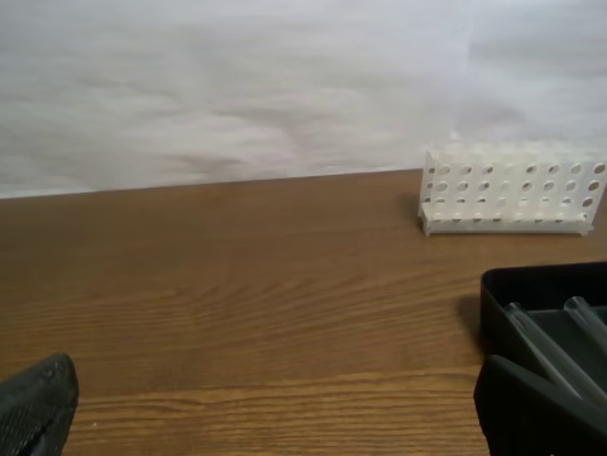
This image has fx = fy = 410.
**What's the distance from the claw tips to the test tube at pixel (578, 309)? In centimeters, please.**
35.5cm

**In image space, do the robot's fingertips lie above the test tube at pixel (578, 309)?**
no

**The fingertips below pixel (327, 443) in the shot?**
no

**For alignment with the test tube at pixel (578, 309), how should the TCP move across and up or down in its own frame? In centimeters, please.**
24.3cm to the right; 13.8cm down

